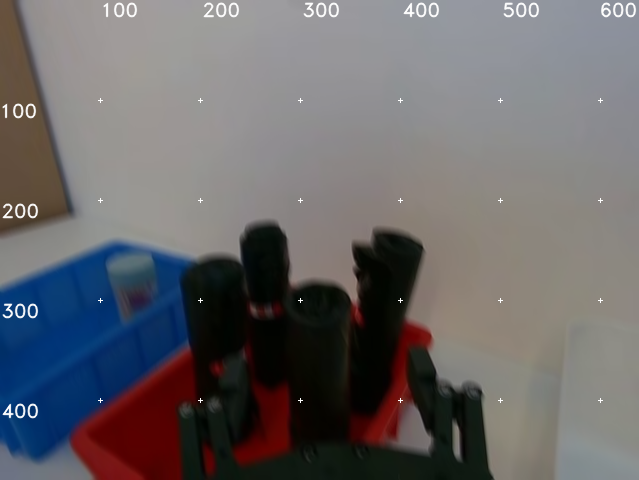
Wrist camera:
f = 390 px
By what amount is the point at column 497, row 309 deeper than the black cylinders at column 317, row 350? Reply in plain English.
Close to 20.3 cm.

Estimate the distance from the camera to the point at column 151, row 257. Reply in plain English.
Close to 46.5 cm.

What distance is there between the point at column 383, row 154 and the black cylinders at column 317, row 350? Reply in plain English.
Around 27.0 cm, point to point.

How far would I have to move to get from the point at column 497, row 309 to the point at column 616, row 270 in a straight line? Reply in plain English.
11.6 cm

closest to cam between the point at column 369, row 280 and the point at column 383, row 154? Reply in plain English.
The nearer one is the point at column 369, row 280.

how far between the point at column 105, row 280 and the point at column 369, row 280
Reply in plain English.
My estimate is 38.2 cm.

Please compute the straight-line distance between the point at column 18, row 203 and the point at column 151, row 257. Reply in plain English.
50.0 cm or so.

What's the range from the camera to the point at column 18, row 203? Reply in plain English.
About 76.4 cm from the camera.

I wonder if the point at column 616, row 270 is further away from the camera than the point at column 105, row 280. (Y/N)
N.

